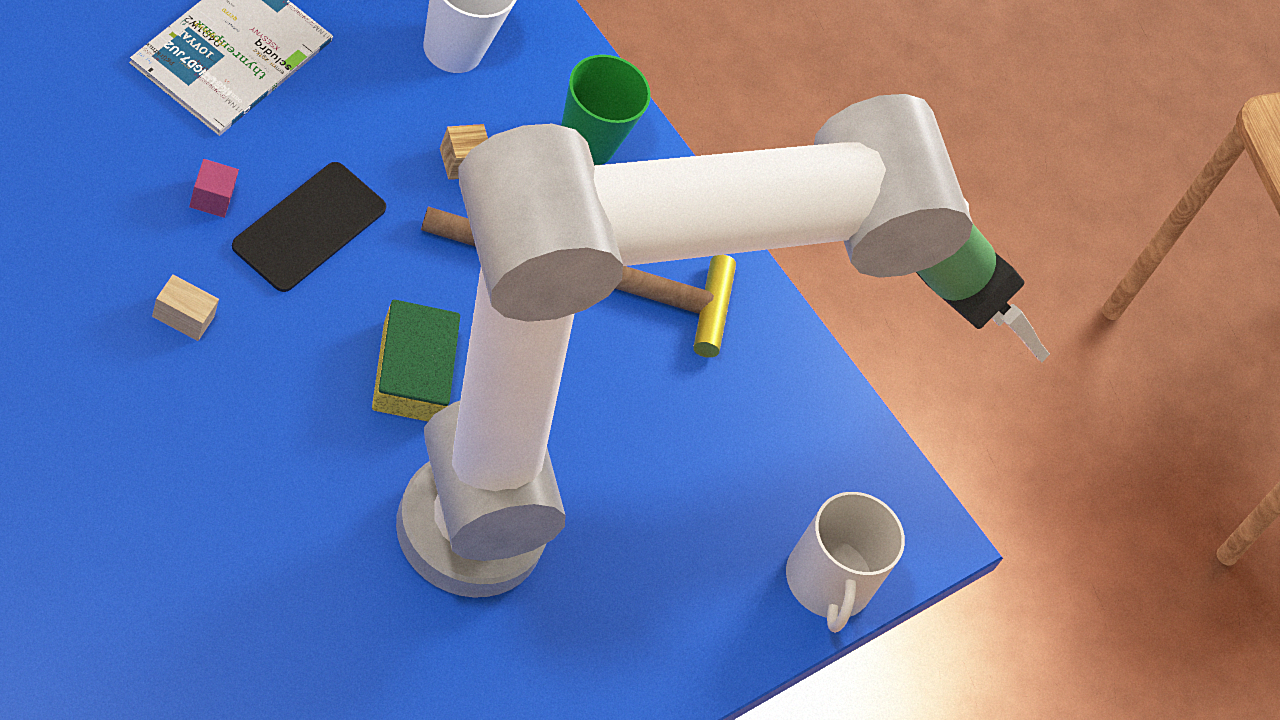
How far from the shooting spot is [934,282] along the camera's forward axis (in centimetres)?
264.4

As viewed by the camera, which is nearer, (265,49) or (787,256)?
(265,49)

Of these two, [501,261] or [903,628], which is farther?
[903,628]

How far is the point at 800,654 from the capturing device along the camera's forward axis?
286.6cm

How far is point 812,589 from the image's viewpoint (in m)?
2.869

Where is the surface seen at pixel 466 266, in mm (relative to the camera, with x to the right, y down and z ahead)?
(-173, -93, 2997)

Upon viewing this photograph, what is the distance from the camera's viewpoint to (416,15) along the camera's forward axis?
123.82 inches

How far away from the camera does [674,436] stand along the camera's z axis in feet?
9.701

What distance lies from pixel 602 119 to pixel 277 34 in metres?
0.350

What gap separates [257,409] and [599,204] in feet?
2.019

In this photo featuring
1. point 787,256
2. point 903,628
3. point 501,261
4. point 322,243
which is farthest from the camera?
point 787,256

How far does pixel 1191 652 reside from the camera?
3.822m

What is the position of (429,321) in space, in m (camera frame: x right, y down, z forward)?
(-0.203, -0.037, 2.903)

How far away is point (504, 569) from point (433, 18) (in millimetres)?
611

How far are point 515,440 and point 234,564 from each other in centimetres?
32.6

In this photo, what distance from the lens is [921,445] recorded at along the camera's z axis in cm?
387.9

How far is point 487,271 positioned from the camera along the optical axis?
234.1cm
